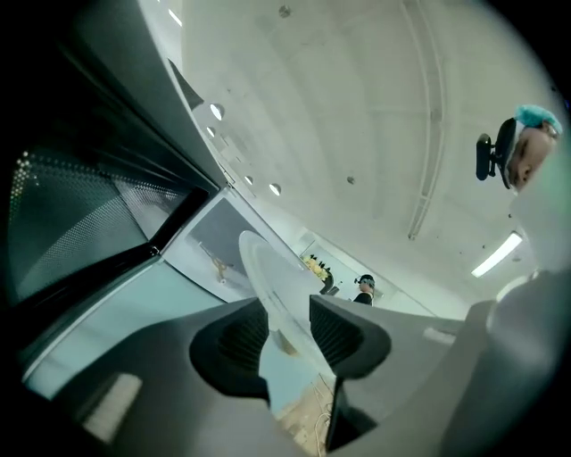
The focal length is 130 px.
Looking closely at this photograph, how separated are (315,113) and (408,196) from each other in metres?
2.728

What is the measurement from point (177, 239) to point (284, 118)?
4.128 m

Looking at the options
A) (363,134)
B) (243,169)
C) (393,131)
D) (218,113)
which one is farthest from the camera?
(243,169)

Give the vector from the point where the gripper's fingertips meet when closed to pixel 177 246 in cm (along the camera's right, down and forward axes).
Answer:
(-25.8, -1.4, 14.7)

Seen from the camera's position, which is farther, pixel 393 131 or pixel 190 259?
pixel 393 131

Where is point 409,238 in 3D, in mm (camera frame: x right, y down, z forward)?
(3117, 230, 2728)

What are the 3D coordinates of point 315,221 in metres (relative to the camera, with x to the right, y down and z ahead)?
(0.906, -0.252, 4.251)

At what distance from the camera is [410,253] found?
2565 millimetres

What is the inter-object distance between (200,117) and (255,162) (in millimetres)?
2768

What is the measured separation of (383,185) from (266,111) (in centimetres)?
366.9

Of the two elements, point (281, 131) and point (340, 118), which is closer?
point (340, 118)

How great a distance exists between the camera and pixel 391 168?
85.60 inches

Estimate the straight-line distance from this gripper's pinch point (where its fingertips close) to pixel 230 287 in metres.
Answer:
0.315

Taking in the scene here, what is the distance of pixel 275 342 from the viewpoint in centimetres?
35.8

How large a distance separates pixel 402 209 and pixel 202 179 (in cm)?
375.7

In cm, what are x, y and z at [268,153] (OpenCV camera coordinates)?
(-68.6, -278.6, 449.5)

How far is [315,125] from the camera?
271.4cm

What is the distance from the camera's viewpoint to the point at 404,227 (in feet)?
9.418

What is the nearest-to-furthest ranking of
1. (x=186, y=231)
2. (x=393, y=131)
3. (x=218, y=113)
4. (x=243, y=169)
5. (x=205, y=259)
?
(x=186, y=231)
(x=205, y=259)
(x=393, y=131)
(x=218, y=113)
(x=243, y=169)

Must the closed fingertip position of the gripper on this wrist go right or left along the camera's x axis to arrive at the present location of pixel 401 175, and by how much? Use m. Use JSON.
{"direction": "right", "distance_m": 2.245}

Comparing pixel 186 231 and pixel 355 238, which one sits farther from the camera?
pixel 355 238

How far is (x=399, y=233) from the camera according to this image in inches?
115.46

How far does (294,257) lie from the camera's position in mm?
369

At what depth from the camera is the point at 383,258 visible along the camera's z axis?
2839 millimetres

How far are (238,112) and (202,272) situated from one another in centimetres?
527.2

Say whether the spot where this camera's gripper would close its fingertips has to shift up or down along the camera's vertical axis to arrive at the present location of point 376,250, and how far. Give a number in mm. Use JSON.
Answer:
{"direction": "down", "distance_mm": 466}

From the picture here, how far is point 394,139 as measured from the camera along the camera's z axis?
172.0 cm
